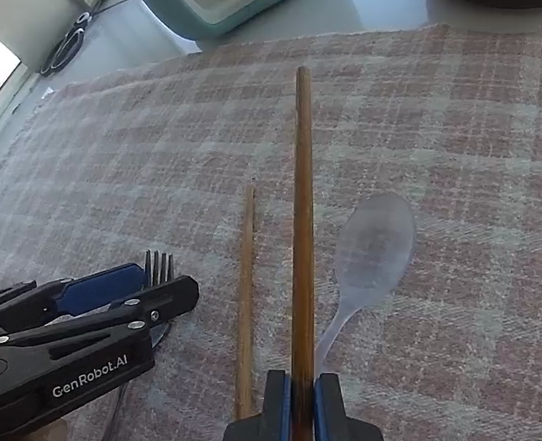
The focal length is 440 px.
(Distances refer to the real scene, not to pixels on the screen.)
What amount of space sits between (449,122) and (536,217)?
72mm

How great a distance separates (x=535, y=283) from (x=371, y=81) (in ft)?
0.516

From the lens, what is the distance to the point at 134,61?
0.445 m

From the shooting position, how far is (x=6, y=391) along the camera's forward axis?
111 millimetres

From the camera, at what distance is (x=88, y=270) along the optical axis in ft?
0.963

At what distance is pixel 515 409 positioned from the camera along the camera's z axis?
5.33 inches

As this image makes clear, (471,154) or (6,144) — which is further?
(6,144)

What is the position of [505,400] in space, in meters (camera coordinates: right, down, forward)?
(0.089, 0.066, 0.139)

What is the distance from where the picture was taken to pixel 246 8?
353 millimetres

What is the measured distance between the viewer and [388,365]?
0.168m

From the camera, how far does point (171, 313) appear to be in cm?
21.4

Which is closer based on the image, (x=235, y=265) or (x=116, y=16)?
(x=235, y=265)

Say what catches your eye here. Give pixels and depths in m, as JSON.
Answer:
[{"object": "chopstick", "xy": [302, 229], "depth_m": 0.146}]

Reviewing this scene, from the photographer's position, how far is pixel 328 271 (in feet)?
0.669

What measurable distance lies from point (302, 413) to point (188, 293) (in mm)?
127

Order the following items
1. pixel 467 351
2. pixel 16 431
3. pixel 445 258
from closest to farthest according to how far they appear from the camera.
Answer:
pixel 16 431
pixel 467 351
pixel 445 258

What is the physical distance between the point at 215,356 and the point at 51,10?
2.233 feet

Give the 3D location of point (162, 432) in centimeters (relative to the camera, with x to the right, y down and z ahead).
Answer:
(-5.7, 10.6, 20.1)
